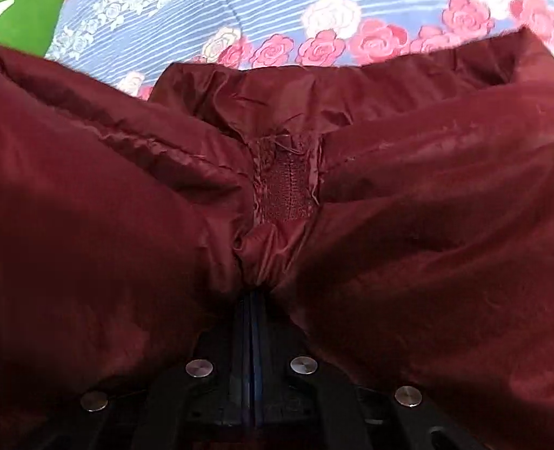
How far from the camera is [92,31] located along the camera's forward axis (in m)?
0.335

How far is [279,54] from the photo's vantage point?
19.4cm

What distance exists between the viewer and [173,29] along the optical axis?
26.3 cm

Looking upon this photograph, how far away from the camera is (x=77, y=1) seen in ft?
1.104

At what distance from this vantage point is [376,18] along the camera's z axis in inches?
6.43

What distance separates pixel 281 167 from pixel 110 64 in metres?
0.294

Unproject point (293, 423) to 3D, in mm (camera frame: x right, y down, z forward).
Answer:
(4, 42, 62)

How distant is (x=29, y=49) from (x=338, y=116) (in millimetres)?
586

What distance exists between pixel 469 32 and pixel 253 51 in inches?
5.49

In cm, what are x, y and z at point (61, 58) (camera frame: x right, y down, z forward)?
(-31.3, -24.9, 37.3)

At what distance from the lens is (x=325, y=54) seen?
178 millimetres

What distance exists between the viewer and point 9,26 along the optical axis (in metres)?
0.369

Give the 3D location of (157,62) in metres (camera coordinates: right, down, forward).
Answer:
(-0.105, -0.147, 0.262)

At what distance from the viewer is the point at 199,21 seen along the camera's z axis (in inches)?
9.63

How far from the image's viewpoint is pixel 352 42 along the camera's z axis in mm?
171
